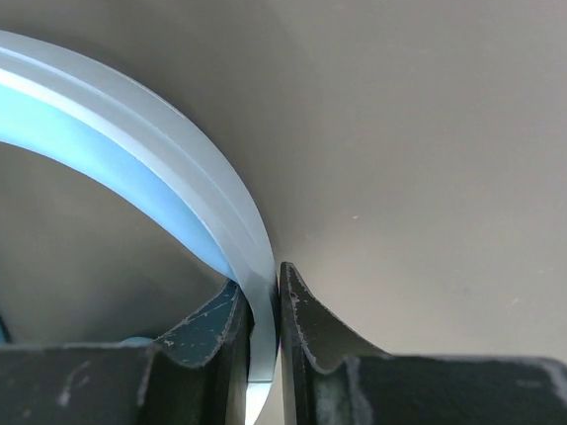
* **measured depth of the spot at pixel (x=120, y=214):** 15.5 centimetres
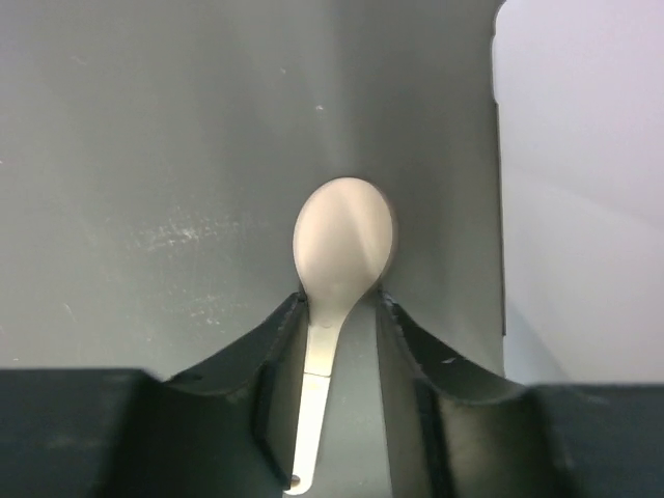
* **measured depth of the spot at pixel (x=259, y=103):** 12.5 centimetres
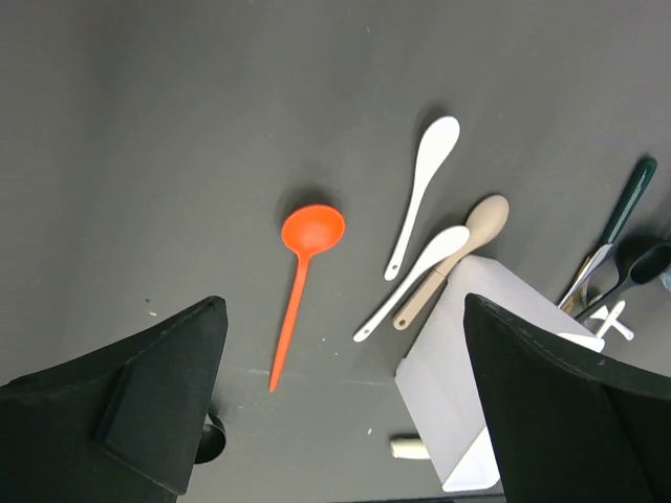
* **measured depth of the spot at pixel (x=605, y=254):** 37.3 centimetres
